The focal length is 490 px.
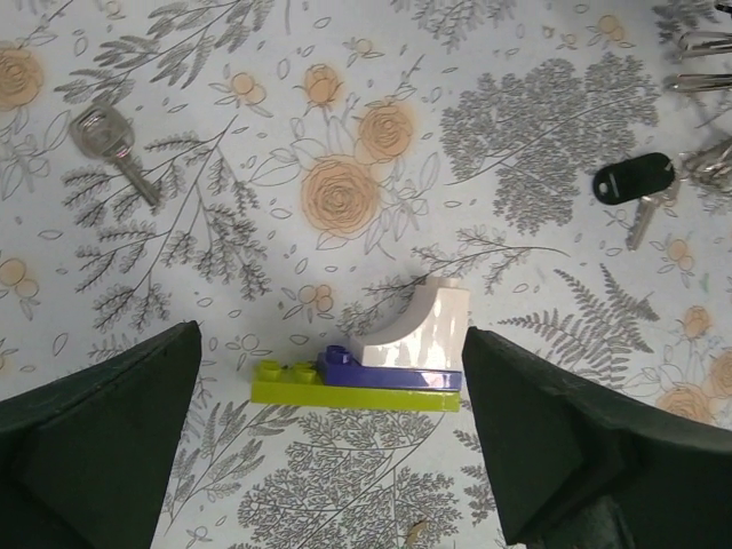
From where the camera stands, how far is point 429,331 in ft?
0.740

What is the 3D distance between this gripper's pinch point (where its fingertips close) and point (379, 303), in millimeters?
106

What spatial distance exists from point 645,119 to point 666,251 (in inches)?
2.97

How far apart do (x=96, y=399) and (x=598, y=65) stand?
0.968ft

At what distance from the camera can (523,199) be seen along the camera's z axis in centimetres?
27.0

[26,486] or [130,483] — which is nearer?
[26,486]

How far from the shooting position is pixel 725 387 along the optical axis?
0.991 feet

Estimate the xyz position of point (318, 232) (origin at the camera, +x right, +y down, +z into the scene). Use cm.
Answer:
(-2.4, -2.1, 24.5)

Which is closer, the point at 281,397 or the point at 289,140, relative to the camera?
the point at 281,397

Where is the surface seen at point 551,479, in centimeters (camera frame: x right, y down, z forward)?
(3.4, 3.8, 9.2)

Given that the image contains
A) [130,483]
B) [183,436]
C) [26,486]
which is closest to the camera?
[26,486]

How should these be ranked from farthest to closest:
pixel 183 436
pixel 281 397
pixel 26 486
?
pixel 183 436 → pixel 281 397 → pixel 26 486

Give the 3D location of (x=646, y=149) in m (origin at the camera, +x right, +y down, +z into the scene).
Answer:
(0.158, -0.071, 0.286)

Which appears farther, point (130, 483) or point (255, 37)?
point (255, 37)

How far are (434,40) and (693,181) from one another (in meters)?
0.172

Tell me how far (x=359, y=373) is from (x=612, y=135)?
0.640ft

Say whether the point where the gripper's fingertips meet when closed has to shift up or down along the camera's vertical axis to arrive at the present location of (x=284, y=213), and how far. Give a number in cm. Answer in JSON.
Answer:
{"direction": "up", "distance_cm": 5.0}

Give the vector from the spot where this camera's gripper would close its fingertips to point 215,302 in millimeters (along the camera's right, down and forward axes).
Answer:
(-62, -7, 87)

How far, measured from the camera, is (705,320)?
29.8cm

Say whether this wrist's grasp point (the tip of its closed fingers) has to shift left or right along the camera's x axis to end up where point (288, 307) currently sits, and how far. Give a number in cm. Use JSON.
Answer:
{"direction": "left", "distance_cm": 2.7}

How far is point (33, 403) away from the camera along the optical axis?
3.27 inches

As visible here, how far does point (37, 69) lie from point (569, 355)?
0.304 metres

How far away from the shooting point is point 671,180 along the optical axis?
0.286 m

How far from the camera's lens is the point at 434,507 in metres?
0.263

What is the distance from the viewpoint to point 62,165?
21.8cm

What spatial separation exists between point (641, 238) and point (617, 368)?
7.5cm

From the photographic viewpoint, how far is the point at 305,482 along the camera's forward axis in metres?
0.247
